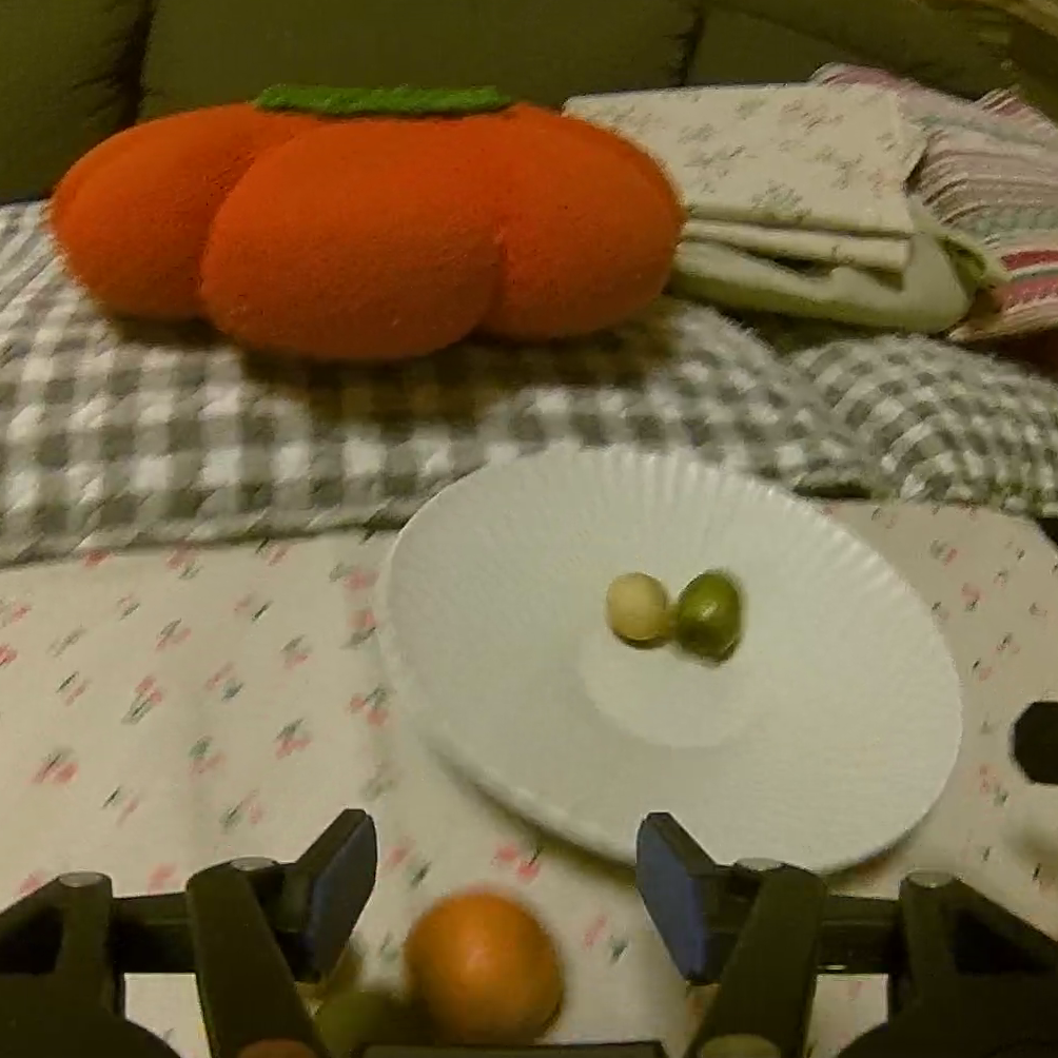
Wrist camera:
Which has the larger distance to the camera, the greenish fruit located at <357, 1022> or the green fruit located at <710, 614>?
the green fruit

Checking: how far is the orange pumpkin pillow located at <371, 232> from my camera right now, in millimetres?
282mm

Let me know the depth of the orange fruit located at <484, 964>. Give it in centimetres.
17.8cm

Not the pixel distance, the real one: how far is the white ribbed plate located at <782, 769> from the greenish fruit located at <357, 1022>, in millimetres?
159mm

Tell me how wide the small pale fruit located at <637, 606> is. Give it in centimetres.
2.5cm

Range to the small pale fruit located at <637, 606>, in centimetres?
30.0cm

